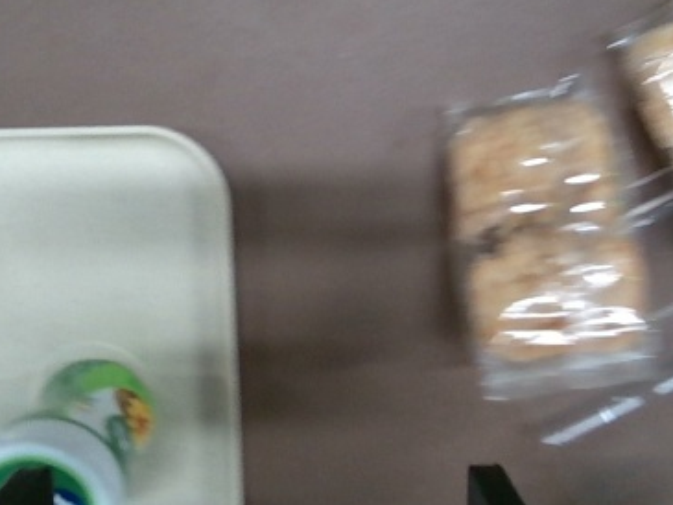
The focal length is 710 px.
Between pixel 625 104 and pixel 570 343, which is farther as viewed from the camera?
pixel 625 104

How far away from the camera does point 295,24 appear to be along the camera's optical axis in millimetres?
291

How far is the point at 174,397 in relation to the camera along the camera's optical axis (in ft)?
1.05

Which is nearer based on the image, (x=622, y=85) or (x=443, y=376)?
(x=622, y=85)

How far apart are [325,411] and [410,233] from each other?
0.09 metres

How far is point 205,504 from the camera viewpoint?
33.3 centimetres

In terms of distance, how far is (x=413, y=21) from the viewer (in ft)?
0.96

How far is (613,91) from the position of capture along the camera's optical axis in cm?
30.1

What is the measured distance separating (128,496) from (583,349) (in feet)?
0.70

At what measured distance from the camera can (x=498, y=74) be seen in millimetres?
299

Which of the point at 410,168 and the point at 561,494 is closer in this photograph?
the point at 410,168

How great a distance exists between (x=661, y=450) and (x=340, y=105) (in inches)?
8.70

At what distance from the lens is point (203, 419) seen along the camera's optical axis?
1.064 feet

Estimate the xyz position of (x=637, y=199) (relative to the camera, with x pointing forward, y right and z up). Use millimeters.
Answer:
(308, 129, 23)

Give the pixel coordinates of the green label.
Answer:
(56, 476)

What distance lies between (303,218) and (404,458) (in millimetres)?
123

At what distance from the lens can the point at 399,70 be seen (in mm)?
297

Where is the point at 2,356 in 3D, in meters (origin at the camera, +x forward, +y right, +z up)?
(0.314, -0.150, -0.047)
